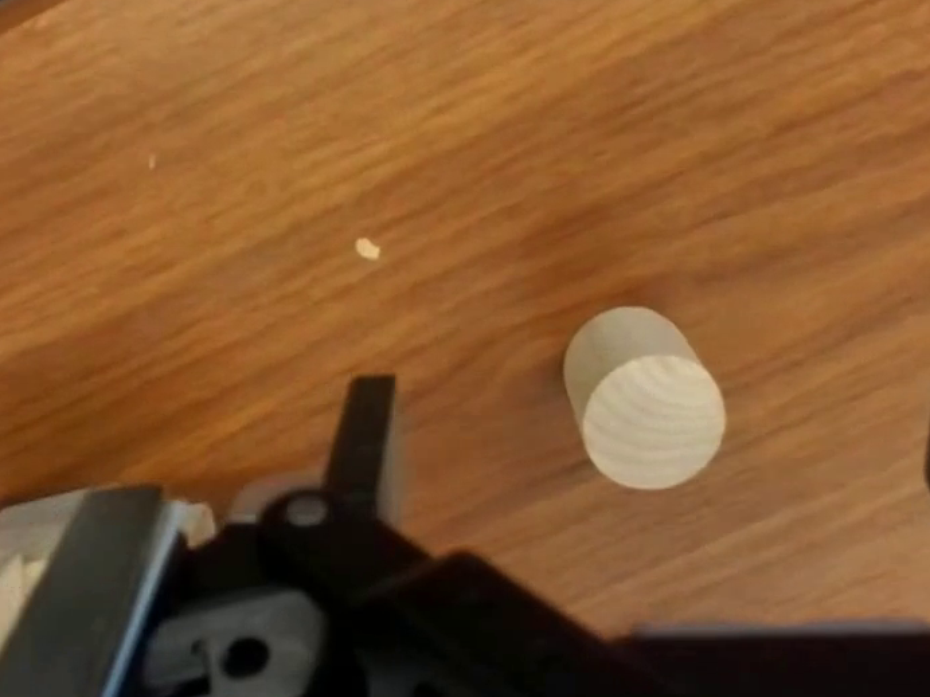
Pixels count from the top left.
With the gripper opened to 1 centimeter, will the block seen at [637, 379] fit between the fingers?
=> no
